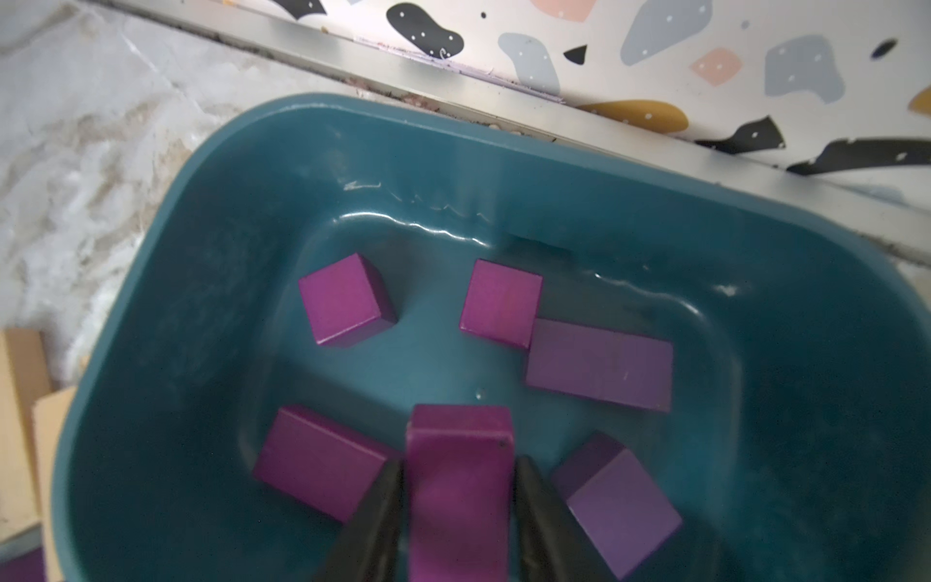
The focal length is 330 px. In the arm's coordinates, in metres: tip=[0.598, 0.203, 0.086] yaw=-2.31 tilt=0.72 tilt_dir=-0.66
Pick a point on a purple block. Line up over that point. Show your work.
Purple block: pixel (460, 439)
Spot straight below the gripper: (461, 475)
Offset right in the picture ≈ 0.001 m
Offset up in the picture ≈ 0.011 m
Picture right, in the arm's axes = (cos(yaw), sin(yaw)) = (cos(-2.31), sin(-2.31)) = (-0.674, -0.739)
Picture up, in the arm's axes = (-sin(yaw), cos(yaw)) = (0.739, -0.674)
Move = offset right · picture right + offset up · picture up = 0.001 · (-0.674, -0.739) + 0.011 · (0.739, -0.674) = (0.007, -0.008) m
Goal = tip + move = (0.598, 0.203) + (0.007, -0.008) = (0.605, 0.195) m
Length of the move = √(0.007² + (-0.008)²) = 0.011 m
Already lined up (within 0.02 m)? 0.011 < 0.02, so yes
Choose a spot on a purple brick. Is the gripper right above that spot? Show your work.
Purple brick: pixel (318, 461)
Spot straight below the gripper: (461, 475)
Offset right in the picture ≈ -0.063 m
Offset up in the picture ≈ -0.007 m, after correcting for the viewing angle (in raw pixels, the point is above the landing spot)
Picture right, in the arm's axes = (cos(yaw), sin(yaw)) = (cos(-2.31), sin(-2.31)) = (-0.674, -0.739)
Picture up, in the arm's axes = (-sin(yaw), cos(yaw)) = (0.739, -0.674)
Move = offset right · picture right + offset up · picture up = -0.063 · (-0.674, -0.739) + (-0.007) · (0.739, -0.674) = (0.037, 0.051) m
Goal = tip + move = (0.598, 0.203) + (0.037, 0.051) = (0.635, 0.254) m
Length of the move = √(0.037² + 0.051²) = 0.063 m
Lined up (within 0.02 m)? 0.063 ≥ 0.02, so no
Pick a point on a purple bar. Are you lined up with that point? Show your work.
Purple bar: pixel (625, 514)
Spot straight below the gripper: (461, 475)
Offset right in the picture ≈ 0.058 m
Offset up in the picture ≈ -0.018 m
Picture right, in the arm's axes = (cos(yaw), sin(yaw)) = (cos(-2.31), sin(-2.31)) = (-0.674, -0.739)
Picture up, in the arm's axes = (-sin(yaw), cos(yaw)) = (0.739, -0.674)
Move = offset right · picture right + offset up · picture up = 0.058 · (-0.674, -0.739) + (-0.018) · (0.739, -0.674) = (-0.052, -0.031) m
Goal = tip + move = (0.598, 0.203) + (-0.052, -0.031) = (0.546, 0.172) m
Length of the move = √((-0.052)² + (-0.031)²) = 0.061 m
Lined up (within 0.02 m)? 0.061 ≥ 0.02, so no
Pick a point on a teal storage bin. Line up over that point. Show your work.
Teal storage bin: pixel (787, 451)
Spot straight below the gripper: (461, 475)
Offset right in the picture ≈ 0.120 m
Offset up in the picture ≈ 0.002 m
Picture right, in the arm's axes = (cos(yaw), sin(yaw)) = (cos(-2.31), sin(-2.31)) = (-0.674, -0.739)
Picture up, in the arm's axes = (-sin(yaw), cos(yaw)) = (0.739, -0.674)
Move = offset right · picture right + offset up · picture up = 0.120 · (-0.674, -0.739) + 0.002 · (0.739, -0.674) = (-0.079, -0.090) m
Goal = tip + move = (0.598, 0.203) + (-0.079, -0.090) = (0.519, 0.113) m
Length of the move = √((-0.079)² + (-0.090)²) = 0.120 m
Already lined up (within 0.02 m)? 0.120 ≥ 0.02, so no
